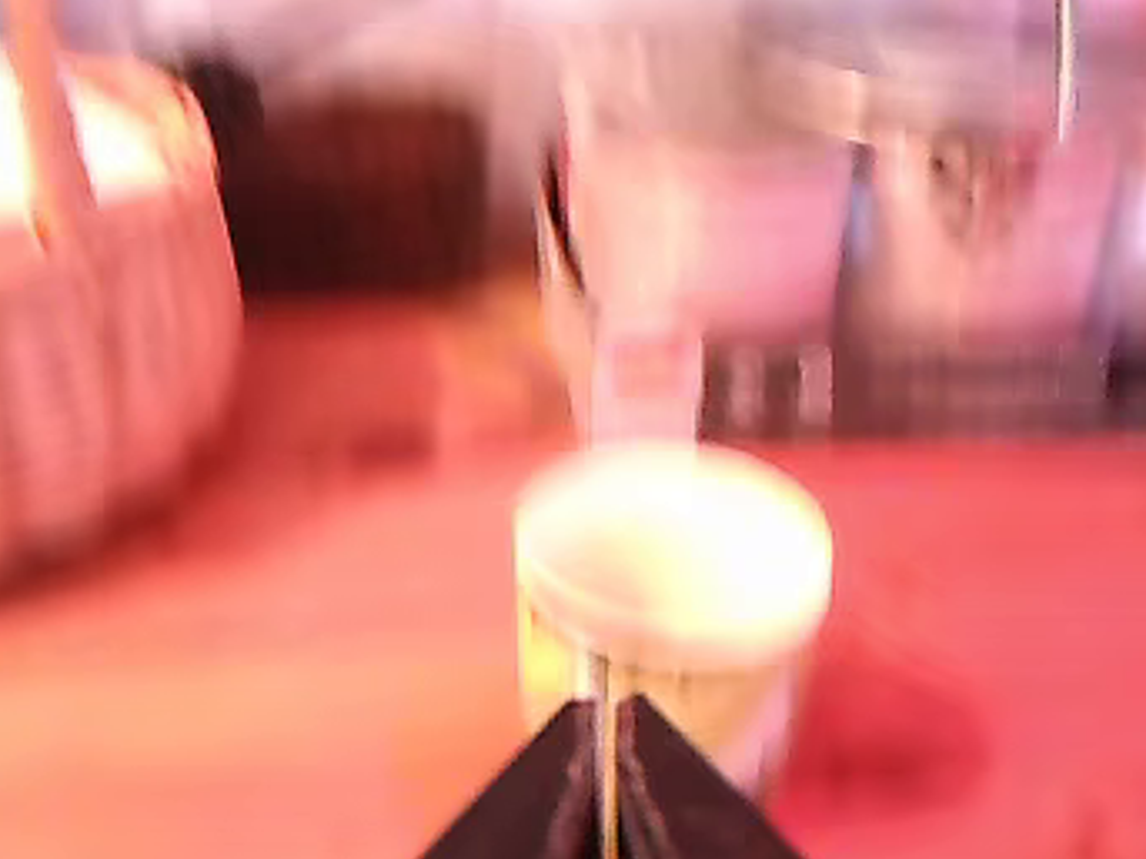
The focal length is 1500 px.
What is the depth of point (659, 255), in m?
0.54
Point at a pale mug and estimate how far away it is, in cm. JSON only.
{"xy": [673, 589], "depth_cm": 43.6}
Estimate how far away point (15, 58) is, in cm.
42.4
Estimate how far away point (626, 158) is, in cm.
52.9
